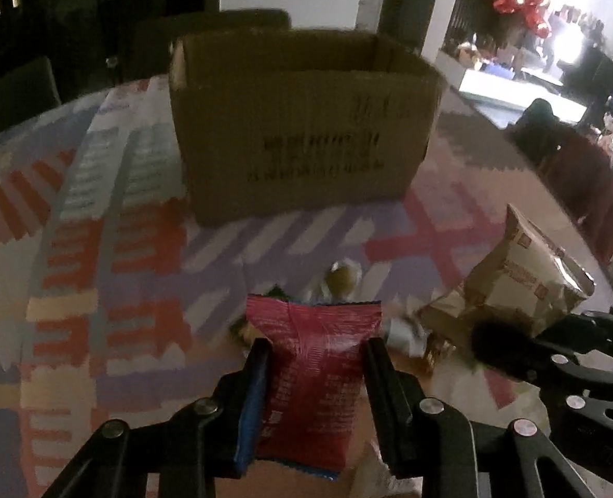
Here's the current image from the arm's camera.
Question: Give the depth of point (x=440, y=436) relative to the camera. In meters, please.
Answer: About 0.062 m.

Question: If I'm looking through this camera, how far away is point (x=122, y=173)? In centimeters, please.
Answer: It's roughly 35.2 cm from the lens.

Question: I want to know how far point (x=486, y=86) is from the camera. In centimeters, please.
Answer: Point (x=486, y=86) sits about 193.2 cm away.

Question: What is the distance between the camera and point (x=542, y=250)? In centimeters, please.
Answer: Roughly 11.7 cm.

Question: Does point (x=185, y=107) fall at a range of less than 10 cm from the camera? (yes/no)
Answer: no

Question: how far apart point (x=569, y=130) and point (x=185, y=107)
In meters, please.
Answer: They're about 0.720 m apart.

